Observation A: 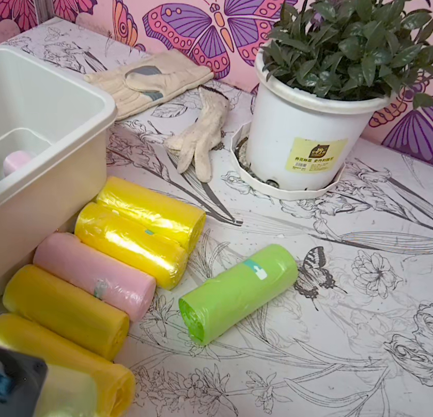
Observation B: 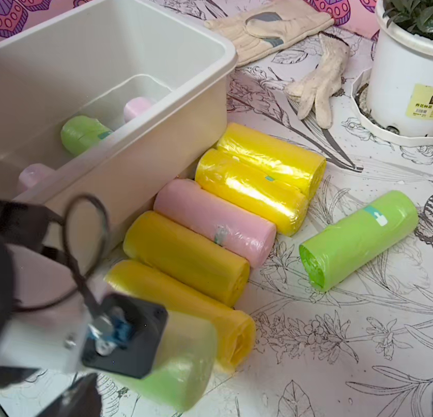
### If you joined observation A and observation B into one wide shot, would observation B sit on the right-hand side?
No

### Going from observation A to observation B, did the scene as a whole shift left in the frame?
No

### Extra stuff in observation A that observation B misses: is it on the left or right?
Right

